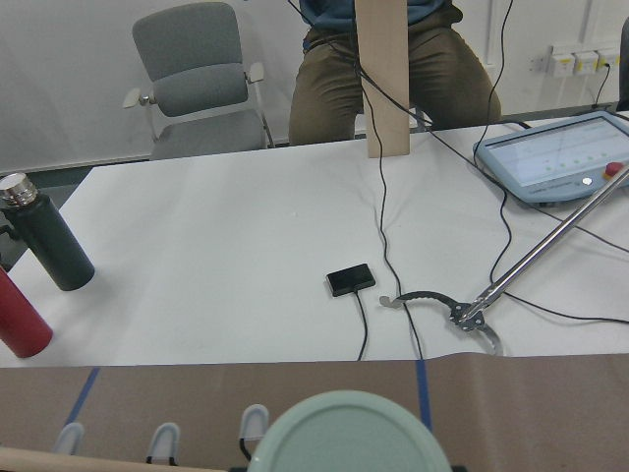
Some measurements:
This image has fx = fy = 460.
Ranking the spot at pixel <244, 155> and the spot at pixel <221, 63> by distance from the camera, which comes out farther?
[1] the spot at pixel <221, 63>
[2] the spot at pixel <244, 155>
[1]
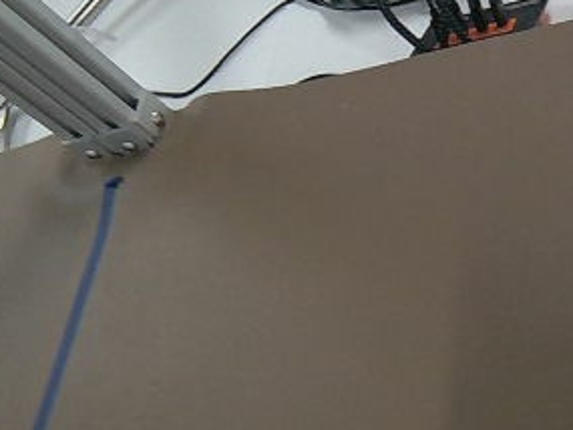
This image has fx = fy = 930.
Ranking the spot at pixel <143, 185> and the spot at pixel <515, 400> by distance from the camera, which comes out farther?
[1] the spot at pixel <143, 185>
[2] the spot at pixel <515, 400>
[1]
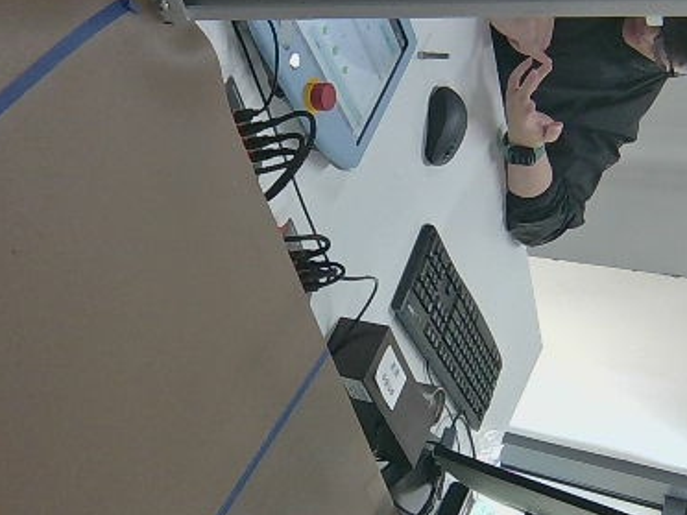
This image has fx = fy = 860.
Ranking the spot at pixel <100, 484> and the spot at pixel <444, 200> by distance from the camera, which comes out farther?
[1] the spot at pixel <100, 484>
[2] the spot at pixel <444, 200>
[2]
